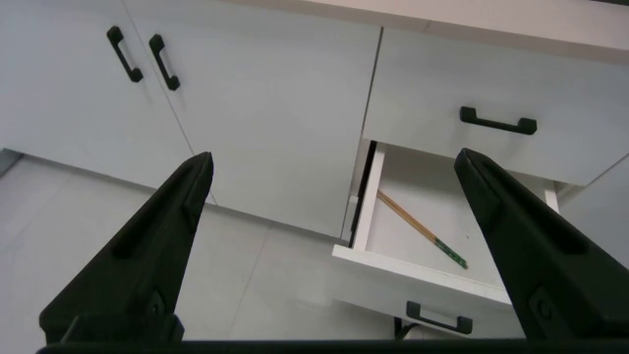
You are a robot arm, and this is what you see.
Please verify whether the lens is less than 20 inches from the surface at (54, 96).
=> no
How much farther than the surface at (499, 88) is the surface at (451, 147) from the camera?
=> 4.2 inches
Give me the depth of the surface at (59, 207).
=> 42.1 inches
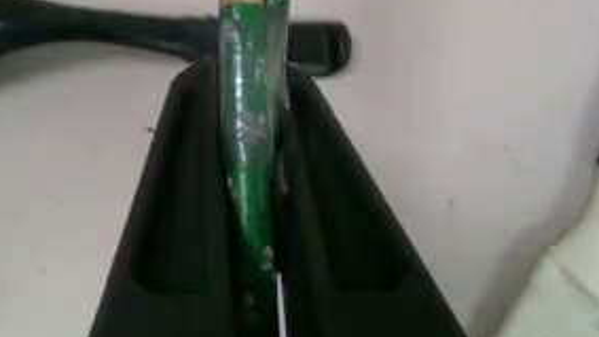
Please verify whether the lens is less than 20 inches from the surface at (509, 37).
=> yes
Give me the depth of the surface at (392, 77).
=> 9.2 inches
